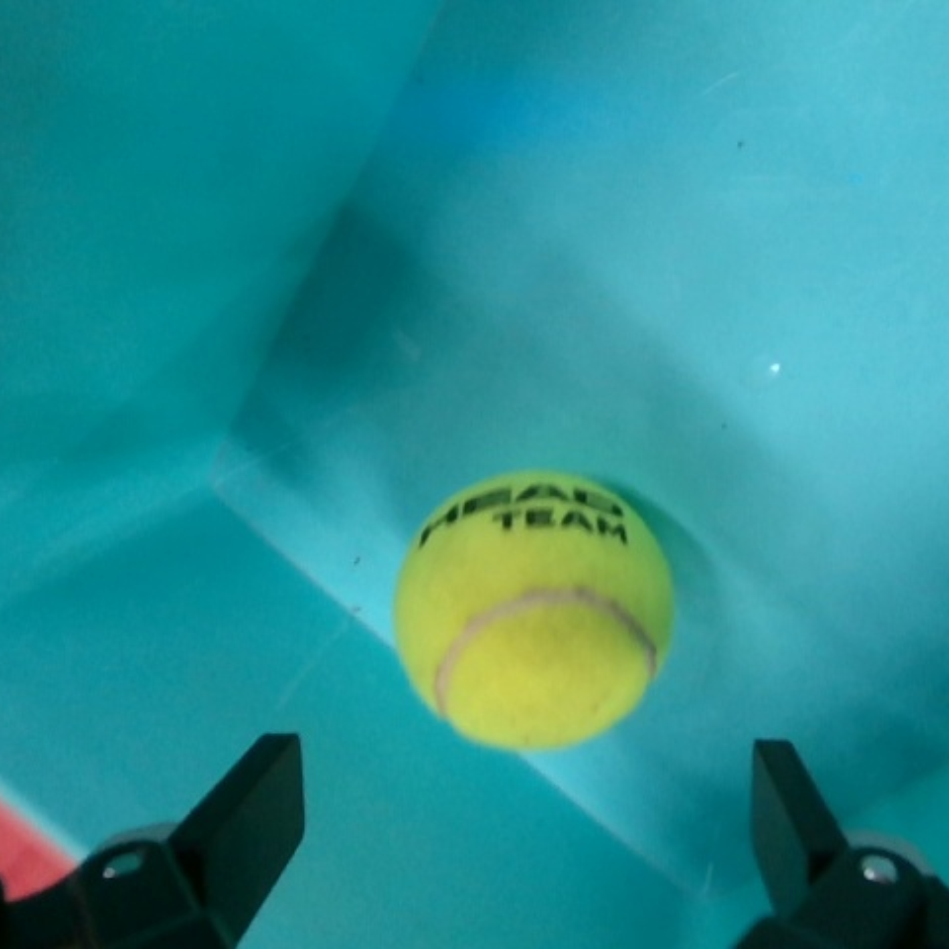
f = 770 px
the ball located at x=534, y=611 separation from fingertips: 31 millimeters
